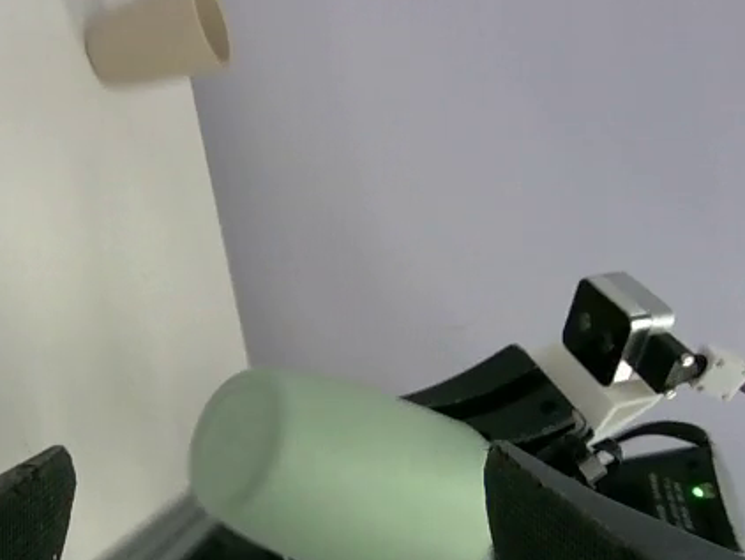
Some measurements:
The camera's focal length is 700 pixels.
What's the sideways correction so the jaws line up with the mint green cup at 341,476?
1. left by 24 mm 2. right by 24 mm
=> 2
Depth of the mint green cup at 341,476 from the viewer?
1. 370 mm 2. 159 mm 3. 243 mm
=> 3
